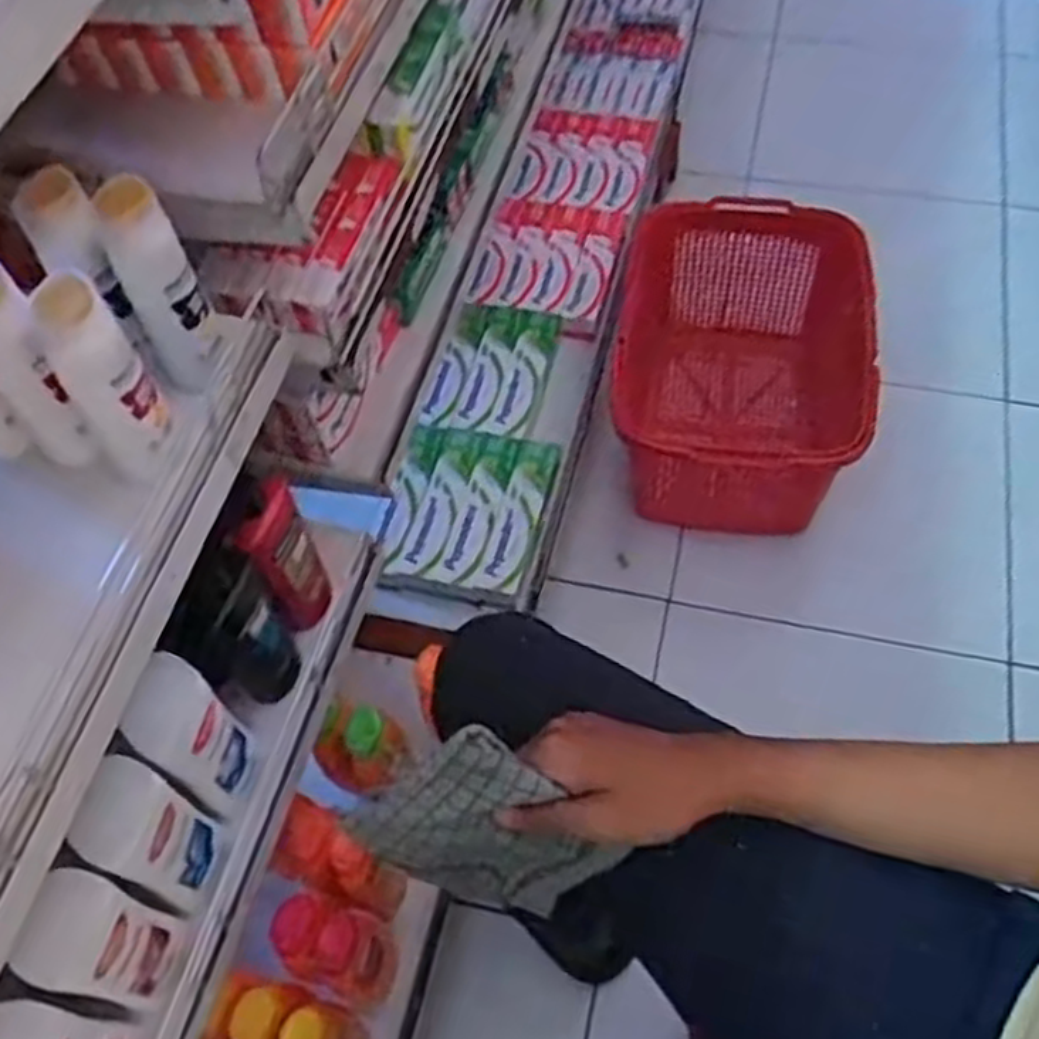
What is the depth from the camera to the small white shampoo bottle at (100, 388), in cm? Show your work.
Opposite edges: (42, 281), (157, 462)
Real span across the view ≈ 10.9 cm
Span in pixels = √((157 - 42)² + (462 - 281)²) = 214 px
Focal length ≈ 980 px
Depth = focal length · real span / span in pixels = 980 · 10.9 / 214 = 49.9 cm
